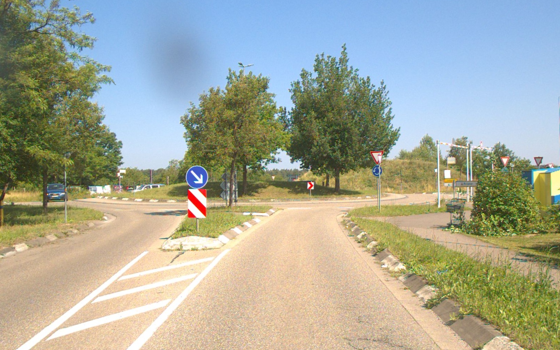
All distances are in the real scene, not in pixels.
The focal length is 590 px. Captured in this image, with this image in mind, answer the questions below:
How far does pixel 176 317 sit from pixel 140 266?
4587 millimetres

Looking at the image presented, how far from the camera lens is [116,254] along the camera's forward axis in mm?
13553

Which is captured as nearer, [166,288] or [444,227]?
[166,288]

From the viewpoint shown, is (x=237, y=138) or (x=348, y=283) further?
(x=237, y=138)

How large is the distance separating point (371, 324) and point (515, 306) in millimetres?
1555

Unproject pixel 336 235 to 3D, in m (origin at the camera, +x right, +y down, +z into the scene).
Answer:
(1.74, 1.77, 18.27)

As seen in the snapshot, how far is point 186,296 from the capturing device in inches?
322

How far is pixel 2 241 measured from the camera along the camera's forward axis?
15860mm

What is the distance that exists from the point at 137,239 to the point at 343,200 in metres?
28.6

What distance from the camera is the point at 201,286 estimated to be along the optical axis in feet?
29.4

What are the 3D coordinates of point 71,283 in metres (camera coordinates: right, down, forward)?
(-3.30, 1.64, 9.45)

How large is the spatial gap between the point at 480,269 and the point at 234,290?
13.0 ft

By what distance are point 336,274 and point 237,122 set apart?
20.8 metres

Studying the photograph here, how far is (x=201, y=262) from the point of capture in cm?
1164

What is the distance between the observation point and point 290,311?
23.5 ft

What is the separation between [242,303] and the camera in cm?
768

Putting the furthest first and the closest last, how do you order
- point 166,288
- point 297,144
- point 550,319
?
point 297,144 > point 166,288 > point 550,319

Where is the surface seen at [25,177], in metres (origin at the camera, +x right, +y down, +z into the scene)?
(-11.03, 0.09, 25.92)

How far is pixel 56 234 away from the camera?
19.3 metres

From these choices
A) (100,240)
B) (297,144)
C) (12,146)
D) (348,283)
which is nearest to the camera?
(348,283)

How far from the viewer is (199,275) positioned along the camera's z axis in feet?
32.9

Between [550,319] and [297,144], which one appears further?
[297,144]

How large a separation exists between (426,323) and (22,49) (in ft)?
60.6
